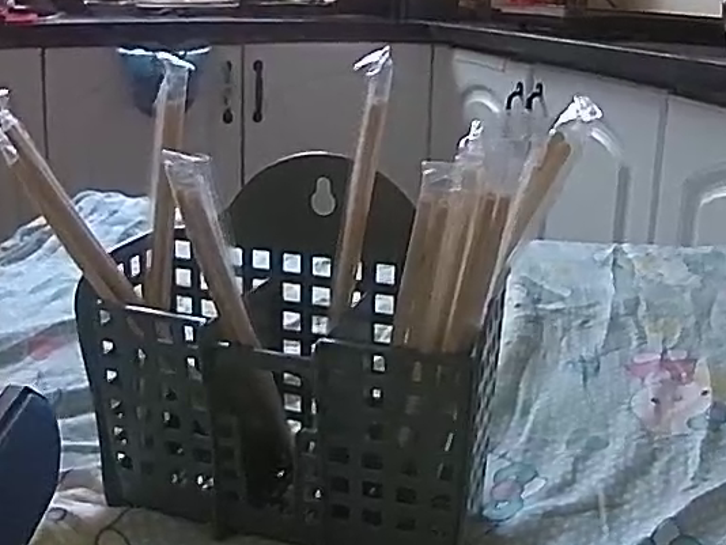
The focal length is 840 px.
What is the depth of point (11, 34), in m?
1.51
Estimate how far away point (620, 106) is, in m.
1.15
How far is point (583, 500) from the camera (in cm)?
37.1
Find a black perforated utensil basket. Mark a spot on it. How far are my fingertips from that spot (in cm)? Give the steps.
Where the fingertips would meet: pixel (402, 400), depth ≈ 12.9 cm
Black perforated utensil basket: pixel (375, 476), depth ≈ 31.9 cm
Ahead = object depth - fingertip depth = 31.9 - 12.9 = 19.0 cm
Right of the fingertips ≈ -0.9 cm
Down from the fingertips ≈ 8.6 cm
Straight-line distance = √(ahead² + right² + down²) = √(19.0² + (-0.9)² + 8.6²) = 20.9 cm
